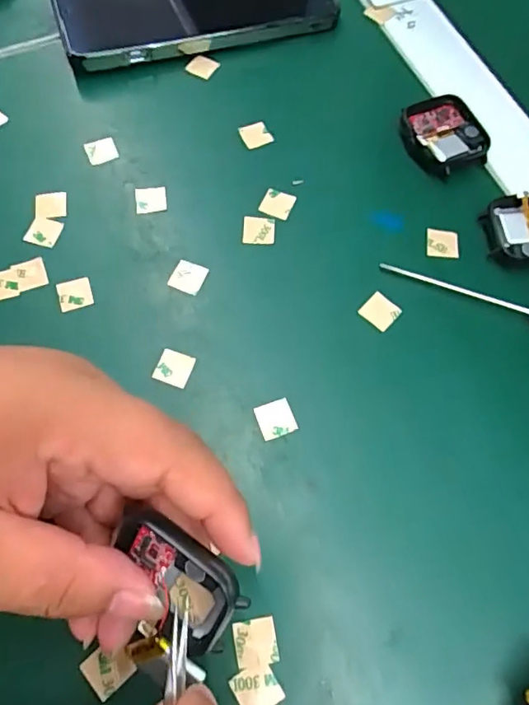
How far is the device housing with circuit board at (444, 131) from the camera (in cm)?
28.2
